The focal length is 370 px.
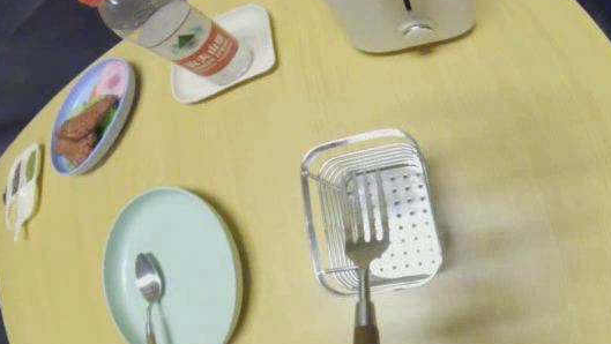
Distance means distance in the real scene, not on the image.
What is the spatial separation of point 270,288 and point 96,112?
1.280ft

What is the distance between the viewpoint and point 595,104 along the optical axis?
252 millimetres

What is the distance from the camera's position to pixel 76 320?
432 millimetres

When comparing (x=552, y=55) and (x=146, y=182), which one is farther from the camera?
(x=146, y=182)

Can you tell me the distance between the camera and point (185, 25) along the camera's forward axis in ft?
0.976

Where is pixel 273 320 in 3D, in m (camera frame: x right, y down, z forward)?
(-0.033, 0.148, 0.306)

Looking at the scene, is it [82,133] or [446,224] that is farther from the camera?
[82,133]

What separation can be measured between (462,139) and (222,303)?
0.898 ft

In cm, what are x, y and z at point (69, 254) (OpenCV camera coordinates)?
(-36.0, 10.7, 46.3)

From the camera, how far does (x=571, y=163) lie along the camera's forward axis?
0.813 ft

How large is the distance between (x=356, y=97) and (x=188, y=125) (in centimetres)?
19.6

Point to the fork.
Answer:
(365,283)

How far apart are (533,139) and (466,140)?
0.057m

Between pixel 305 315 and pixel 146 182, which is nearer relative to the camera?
pixel 305 315

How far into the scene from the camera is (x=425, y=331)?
0.250m

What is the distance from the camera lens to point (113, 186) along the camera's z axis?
45.0 cm

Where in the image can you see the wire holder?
(409, 221)

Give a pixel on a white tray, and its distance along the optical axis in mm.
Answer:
[259, 37], 409 mm

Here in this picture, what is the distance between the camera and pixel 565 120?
260 millimetres

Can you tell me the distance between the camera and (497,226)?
0.841 ft

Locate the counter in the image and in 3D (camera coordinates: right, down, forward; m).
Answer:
(550, 225), at (0.187, 0.038, 0.240)
